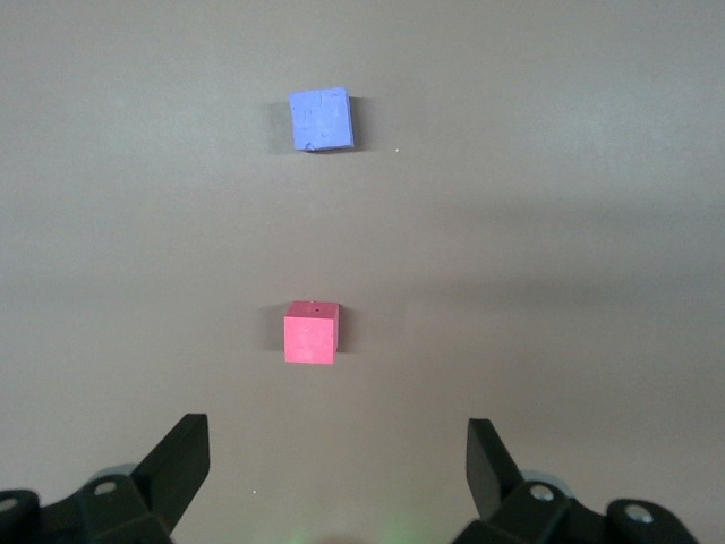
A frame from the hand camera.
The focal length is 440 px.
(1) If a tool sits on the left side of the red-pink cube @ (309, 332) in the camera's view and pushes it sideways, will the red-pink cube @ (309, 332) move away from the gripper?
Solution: no
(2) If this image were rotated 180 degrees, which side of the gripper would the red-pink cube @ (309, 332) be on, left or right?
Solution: right
